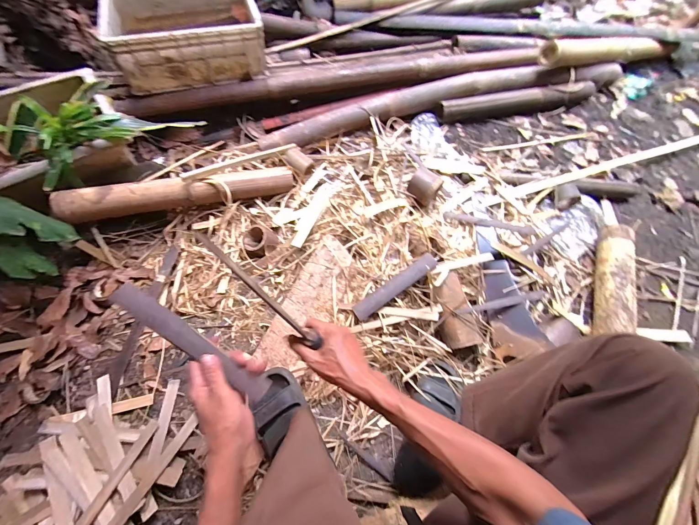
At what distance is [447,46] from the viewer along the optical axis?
3.563ft

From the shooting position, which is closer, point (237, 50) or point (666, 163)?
point (237, 50)

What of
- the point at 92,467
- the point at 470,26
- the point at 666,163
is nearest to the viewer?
the point at 92,467

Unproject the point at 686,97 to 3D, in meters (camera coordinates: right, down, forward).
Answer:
(1.257, -0.616, 1.128)

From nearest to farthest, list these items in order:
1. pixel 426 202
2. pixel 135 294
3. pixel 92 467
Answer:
1. pixel 135 294
2. pixel 92 467
3. pixel 426 202

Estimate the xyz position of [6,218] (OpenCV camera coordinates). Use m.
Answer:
(-0.693, -0.089, 0.610)

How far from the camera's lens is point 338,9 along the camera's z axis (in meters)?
1.11

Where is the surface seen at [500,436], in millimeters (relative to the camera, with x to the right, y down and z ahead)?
(221, 254, 443)

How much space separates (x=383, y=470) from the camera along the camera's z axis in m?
0.62

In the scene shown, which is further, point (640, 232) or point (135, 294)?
point (640, 232)

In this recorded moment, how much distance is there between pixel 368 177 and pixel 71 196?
0.74 meters

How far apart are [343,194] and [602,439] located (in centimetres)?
73.4

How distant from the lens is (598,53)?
1.01 meters

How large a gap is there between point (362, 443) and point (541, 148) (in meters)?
1.05

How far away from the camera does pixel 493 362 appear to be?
27.13 inches

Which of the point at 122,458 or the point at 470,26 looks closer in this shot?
the point at 122,458

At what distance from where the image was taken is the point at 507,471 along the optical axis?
321 millimetres

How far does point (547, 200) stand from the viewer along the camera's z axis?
875mm

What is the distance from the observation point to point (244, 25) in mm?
845

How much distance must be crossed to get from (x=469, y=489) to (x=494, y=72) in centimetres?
117.3

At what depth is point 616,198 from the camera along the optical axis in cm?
88.6

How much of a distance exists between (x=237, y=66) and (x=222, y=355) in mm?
878

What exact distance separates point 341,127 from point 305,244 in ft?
1.35
